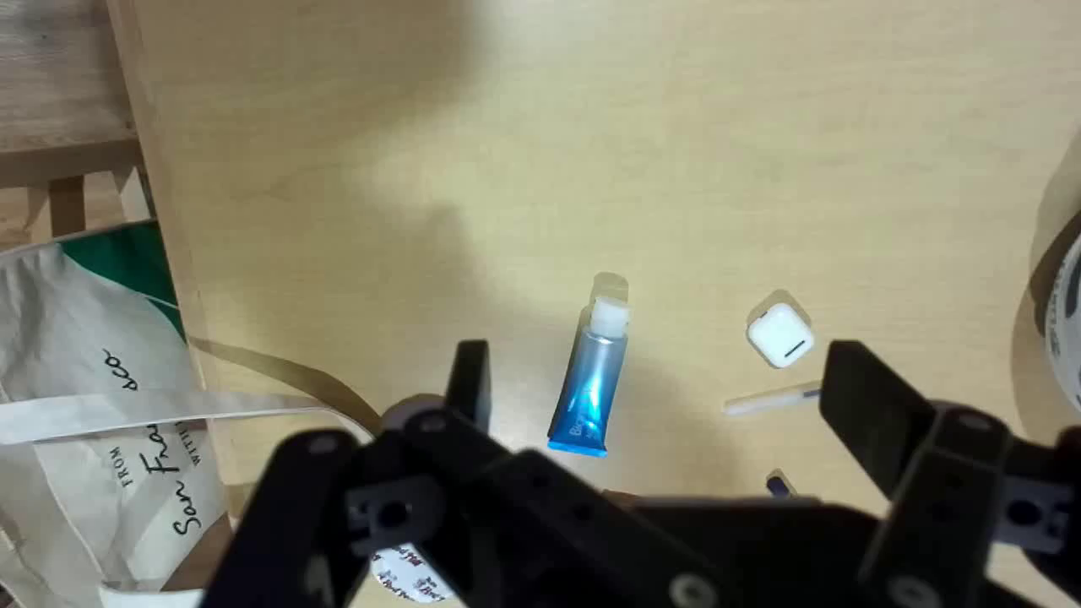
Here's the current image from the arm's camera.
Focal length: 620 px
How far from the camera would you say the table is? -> 50.1 centimetres
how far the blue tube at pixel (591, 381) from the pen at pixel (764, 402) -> 16.9 centimetres
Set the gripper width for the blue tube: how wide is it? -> 4.2 centimetres
